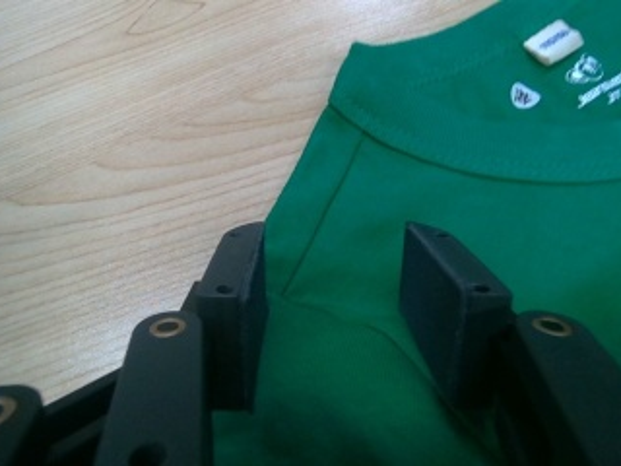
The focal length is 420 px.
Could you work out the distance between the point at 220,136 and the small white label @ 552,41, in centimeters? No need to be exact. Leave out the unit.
11
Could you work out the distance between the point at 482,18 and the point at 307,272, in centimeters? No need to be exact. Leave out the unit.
11
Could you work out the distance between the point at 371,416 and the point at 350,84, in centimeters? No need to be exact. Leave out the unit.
10
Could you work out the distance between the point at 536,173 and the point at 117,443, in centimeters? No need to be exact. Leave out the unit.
12
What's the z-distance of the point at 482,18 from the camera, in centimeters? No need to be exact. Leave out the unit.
14
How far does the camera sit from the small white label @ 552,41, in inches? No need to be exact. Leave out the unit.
5
